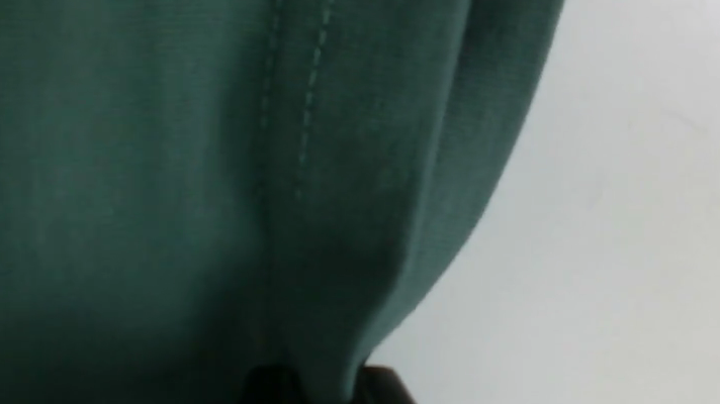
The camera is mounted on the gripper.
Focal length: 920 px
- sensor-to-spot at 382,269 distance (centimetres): 11.7
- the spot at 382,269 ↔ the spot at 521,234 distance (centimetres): 2.1
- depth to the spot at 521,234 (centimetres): 12.6
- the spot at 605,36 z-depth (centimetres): 11.7
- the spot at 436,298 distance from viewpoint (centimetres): 12.7
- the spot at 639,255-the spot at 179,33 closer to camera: spot at 179,33
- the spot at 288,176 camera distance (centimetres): 11.5
